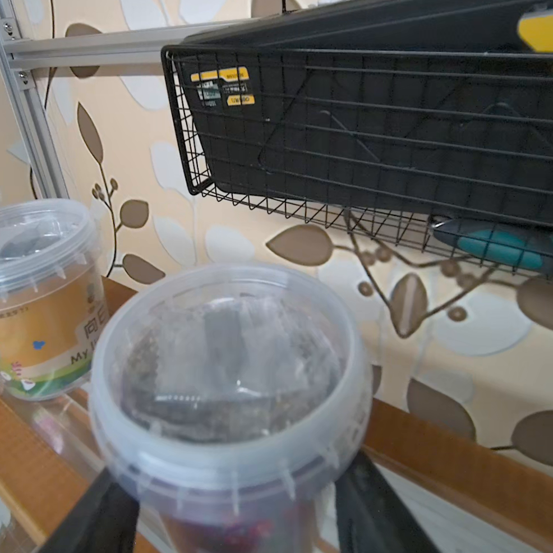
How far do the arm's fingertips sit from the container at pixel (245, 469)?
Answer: 1.0 inches.
